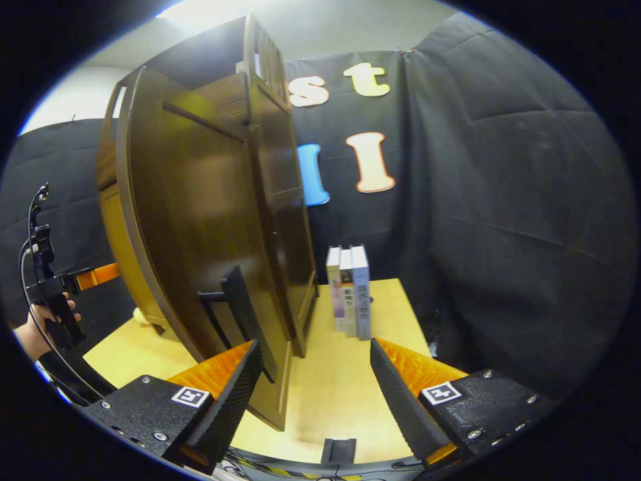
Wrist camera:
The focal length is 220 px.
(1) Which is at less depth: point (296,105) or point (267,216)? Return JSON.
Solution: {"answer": "point (267,216)"}
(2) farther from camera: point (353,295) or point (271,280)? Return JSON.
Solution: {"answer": "point (353,295)"}
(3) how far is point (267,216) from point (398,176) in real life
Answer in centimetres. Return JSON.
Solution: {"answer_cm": 77.0}
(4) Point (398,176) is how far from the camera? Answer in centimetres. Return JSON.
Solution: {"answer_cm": 92.1}
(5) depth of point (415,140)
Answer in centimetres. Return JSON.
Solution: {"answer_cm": 86.0}
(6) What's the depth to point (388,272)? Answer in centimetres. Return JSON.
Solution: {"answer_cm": 102.3}
